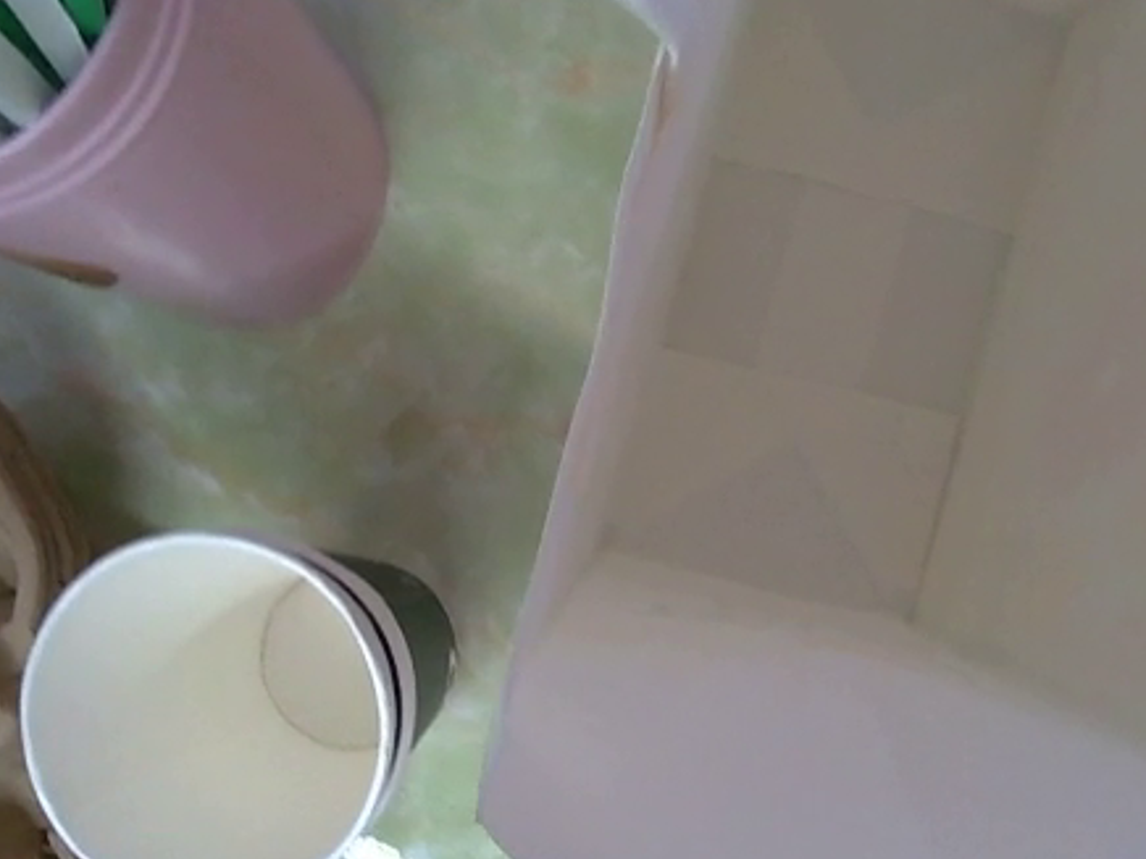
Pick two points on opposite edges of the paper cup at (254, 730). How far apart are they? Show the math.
Actual size ≈ 9.0 cm
Edge pixels: (25, 681), (403, 762)
Apparent size = √((403 − 25)² + (762 − 681)²) = 387 px
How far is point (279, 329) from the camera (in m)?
0.353
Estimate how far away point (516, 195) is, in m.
0.347
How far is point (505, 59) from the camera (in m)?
0.344
